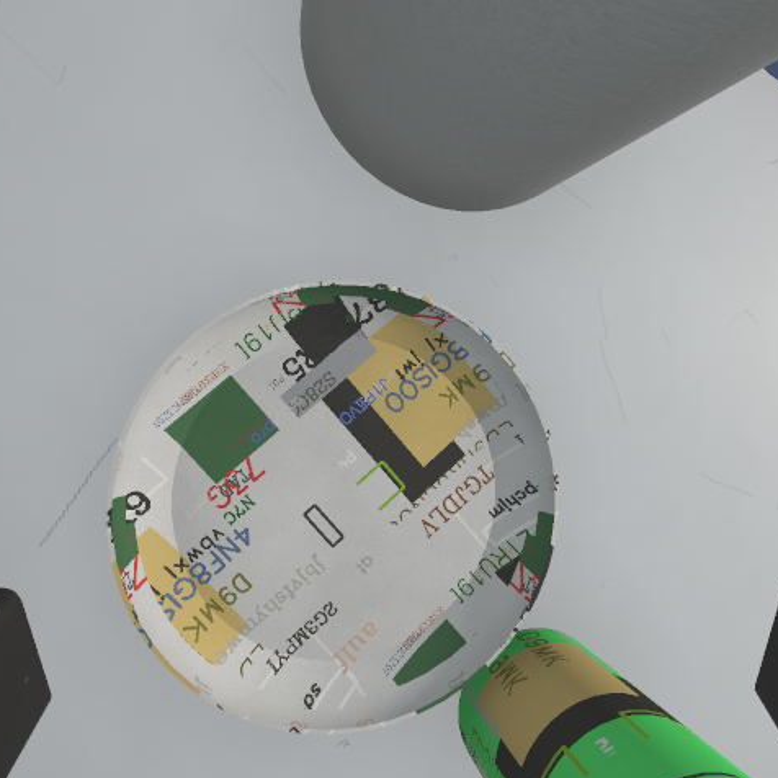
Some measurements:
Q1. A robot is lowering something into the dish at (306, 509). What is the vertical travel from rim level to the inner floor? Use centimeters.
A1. 1.6 centimetres

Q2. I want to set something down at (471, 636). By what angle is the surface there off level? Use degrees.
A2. 47 deg

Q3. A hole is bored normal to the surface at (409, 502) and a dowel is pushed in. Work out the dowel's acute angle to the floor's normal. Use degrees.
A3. 0 deg

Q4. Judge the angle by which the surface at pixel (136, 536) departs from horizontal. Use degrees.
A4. 47 deg

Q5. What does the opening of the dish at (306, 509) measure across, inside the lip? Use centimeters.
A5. 13.0 centimetres

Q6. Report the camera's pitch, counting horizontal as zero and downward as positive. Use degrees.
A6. 78 deg

